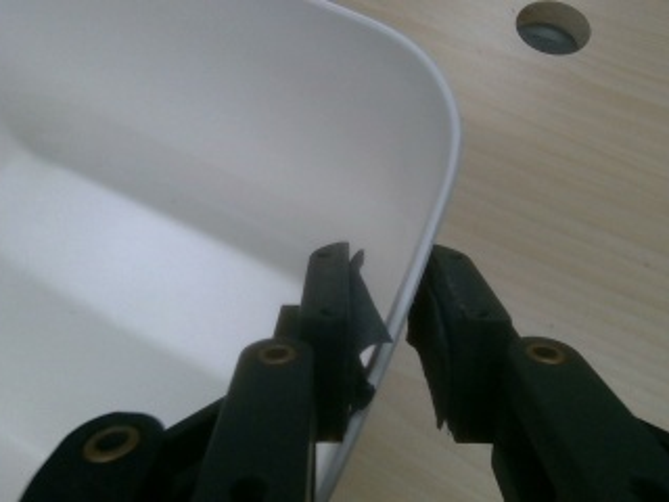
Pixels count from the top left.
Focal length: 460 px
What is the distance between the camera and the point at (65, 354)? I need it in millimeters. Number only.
236
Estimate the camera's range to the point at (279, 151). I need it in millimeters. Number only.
204
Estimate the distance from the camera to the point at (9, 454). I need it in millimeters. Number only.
218
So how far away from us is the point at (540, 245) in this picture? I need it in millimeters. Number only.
246
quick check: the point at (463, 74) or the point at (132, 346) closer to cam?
point at (132, 346)
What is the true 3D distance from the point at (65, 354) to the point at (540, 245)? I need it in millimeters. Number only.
258
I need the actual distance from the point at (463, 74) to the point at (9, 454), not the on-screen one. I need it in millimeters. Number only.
327
